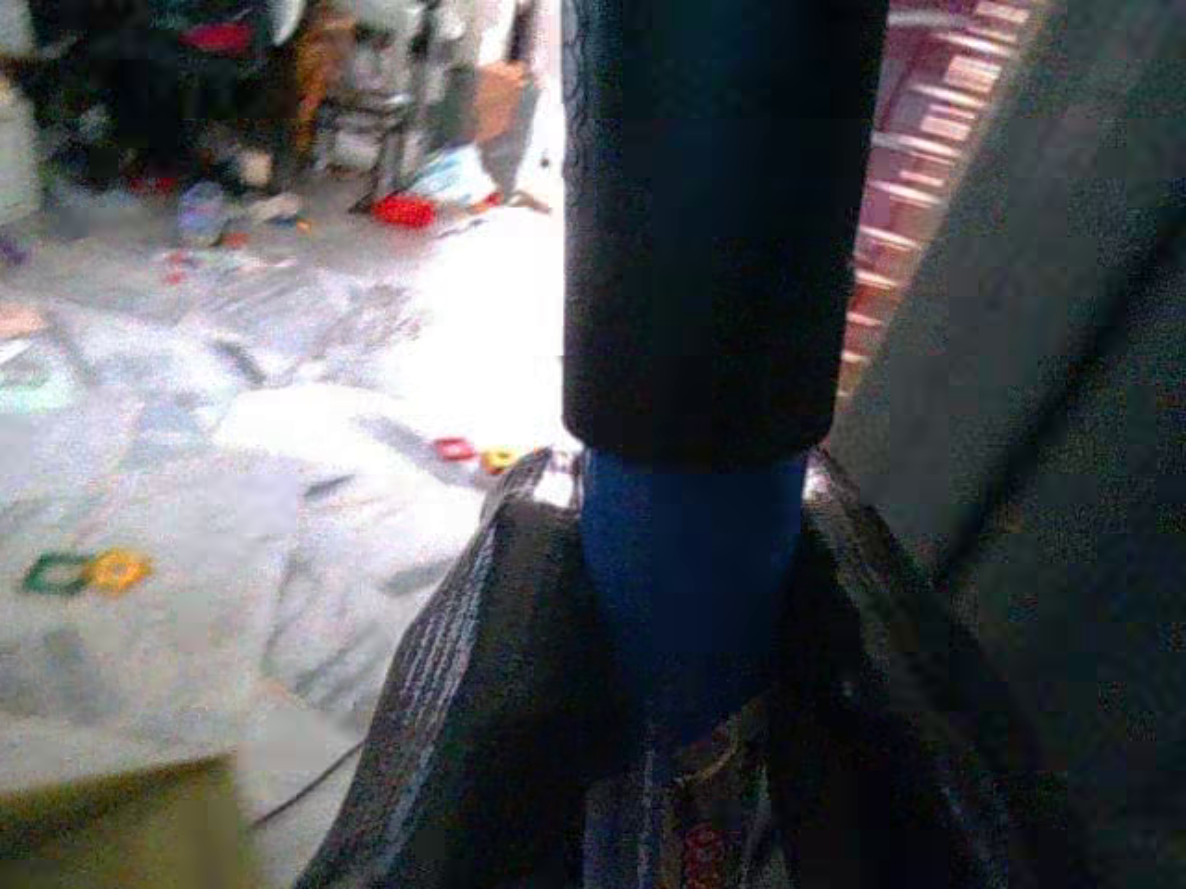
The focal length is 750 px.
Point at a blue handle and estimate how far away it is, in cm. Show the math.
Position in the image: (690, 575)
Endpoints: (600, 596), (779, 603)
Span in pixels = √((779 − 600)² + (603 − 596)²) = 179 px
True span ≈ 1.6 cm
Distance = focal length × true span / span in pixels = 750 × 1.6 / 179 = 6.7 cm
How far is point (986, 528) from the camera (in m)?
0.361
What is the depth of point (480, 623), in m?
0.059
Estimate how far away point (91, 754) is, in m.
0.783
